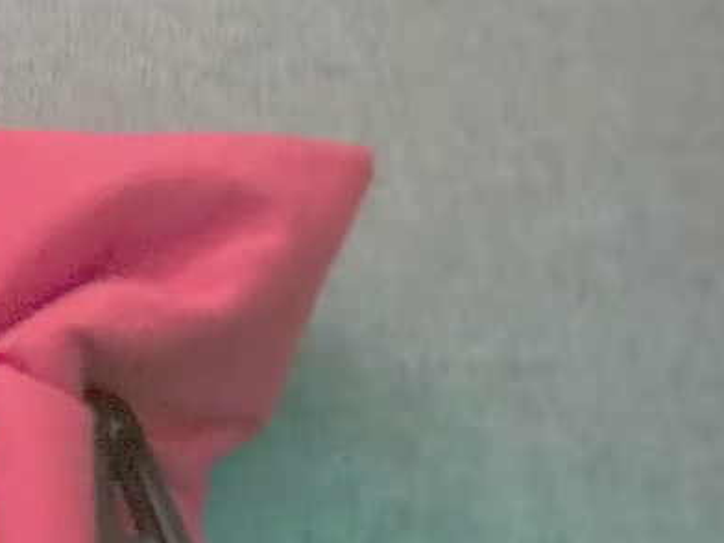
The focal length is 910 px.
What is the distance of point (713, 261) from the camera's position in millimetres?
150

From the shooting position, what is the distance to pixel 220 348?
103mm

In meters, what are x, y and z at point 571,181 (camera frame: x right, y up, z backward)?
(0.029, 0.013, -0.157)

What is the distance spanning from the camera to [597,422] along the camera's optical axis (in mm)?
130

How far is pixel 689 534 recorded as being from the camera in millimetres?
122

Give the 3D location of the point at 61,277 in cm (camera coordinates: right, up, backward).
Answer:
(-3.3, 0.0, -10.1)

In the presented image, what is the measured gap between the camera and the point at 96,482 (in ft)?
0.264

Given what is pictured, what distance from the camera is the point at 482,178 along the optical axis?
155 millimetres

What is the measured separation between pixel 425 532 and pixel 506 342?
0.102 ft

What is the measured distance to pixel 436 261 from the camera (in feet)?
0.468

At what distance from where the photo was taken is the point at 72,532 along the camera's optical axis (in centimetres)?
7.2

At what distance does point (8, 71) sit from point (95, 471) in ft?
0.341

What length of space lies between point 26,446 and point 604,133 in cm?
11.5

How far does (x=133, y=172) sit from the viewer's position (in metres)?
0.104

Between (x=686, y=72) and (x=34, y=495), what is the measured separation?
14.0 cm

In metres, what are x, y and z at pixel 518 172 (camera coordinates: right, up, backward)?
(0.022, 0.015, -0.157)
